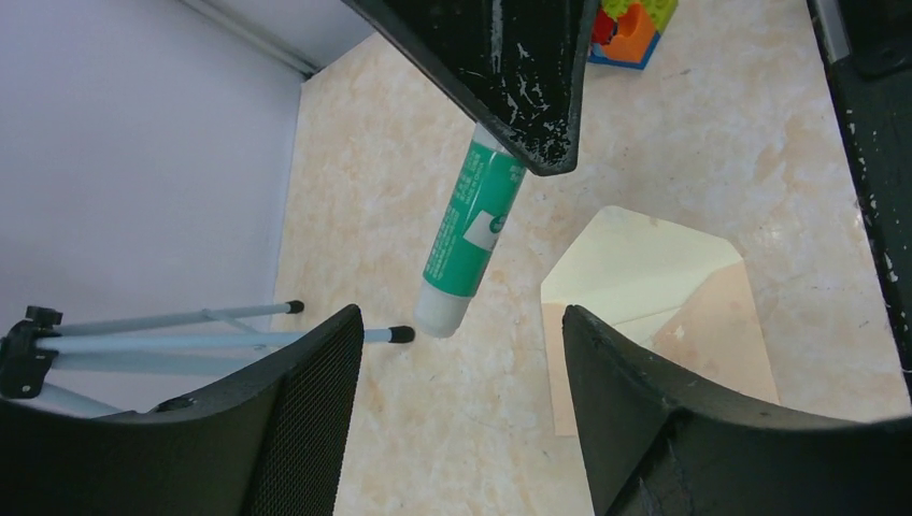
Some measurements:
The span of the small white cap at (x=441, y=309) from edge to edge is 0.016 metres.
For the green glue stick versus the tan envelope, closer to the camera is the green glue stick.
